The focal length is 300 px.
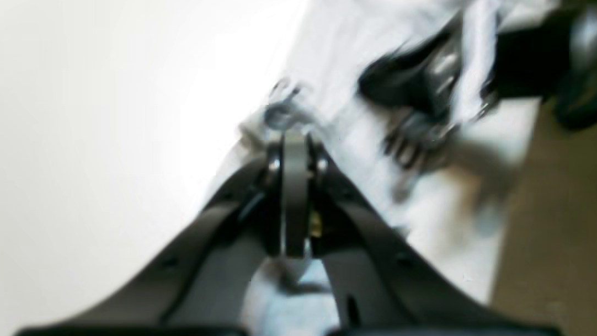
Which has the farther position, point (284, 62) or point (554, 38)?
point (284, 62)

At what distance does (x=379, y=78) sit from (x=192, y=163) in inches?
7.33

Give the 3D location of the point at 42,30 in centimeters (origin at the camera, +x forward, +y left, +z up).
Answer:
(27.3, 24.1, 13.0)

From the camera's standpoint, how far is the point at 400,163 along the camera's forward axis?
293mm

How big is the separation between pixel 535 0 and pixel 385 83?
0.318m

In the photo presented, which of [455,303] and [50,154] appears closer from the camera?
[455,303]

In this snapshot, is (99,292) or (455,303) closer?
(455,303)

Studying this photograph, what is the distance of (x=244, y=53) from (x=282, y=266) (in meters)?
0.204

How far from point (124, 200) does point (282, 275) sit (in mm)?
141

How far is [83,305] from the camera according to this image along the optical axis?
0.214m

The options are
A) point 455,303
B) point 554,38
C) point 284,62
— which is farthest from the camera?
point 284,62

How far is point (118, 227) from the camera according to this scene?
9.18 inches

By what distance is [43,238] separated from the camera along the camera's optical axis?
8.73 inches

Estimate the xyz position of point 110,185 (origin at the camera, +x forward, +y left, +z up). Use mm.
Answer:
(242, 154, -14)

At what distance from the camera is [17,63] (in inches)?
10.25

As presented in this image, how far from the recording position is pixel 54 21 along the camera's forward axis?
0.277m

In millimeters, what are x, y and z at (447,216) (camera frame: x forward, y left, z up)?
(291, -143, -46)

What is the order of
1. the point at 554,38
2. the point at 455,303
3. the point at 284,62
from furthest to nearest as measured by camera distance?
the point at 284,62 > the point at 554,38 > the point at 455,303

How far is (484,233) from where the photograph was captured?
0.291 m

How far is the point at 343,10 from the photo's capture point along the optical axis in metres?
0.330

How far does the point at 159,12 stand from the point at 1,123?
171 millimetres

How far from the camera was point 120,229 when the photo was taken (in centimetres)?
23.3

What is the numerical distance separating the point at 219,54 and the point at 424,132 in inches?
8.49
